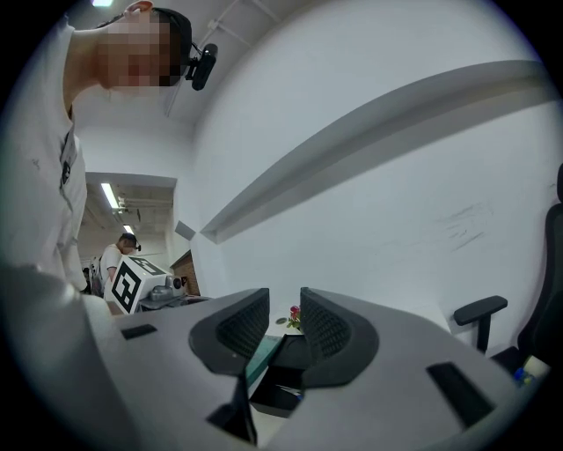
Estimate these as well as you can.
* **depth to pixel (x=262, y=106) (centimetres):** 54.9
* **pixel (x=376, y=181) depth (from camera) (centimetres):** 40.6
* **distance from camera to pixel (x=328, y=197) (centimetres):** 52.2
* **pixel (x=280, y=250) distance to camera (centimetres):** 69.2
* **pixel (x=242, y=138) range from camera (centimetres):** 64.5
